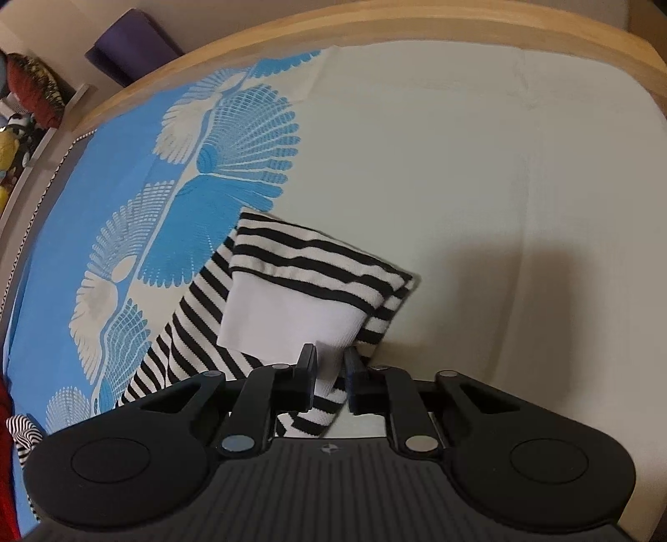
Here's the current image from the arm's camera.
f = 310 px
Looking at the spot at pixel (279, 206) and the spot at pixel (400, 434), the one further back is the spot at pixel (279, 206).
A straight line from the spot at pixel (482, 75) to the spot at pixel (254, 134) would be 23.1 cm long.
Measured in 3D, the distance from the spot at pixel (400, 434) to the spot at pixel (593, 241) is 18.1 cm.
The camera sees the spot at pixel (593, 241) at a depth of 14.5 cm.
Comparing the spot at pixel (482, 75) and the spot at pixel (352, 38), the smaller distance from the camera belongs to the spot at pixel (482, 75).
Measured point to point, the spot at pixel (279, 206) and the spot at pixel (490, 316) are 17.6 cm apart.
